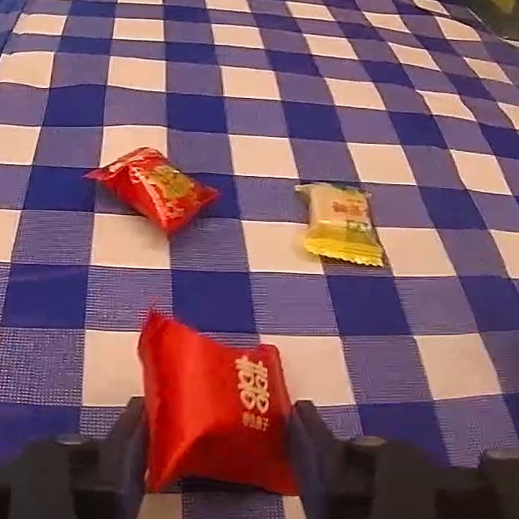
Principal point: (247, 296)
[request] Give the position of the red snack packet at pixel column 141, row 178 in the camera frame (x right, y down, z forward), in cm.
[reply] (-3.0, -3.1, 22.6)
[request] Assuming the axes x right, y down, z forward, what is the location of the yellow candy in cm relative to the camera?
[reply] (4.4, -1.2, 23.2)
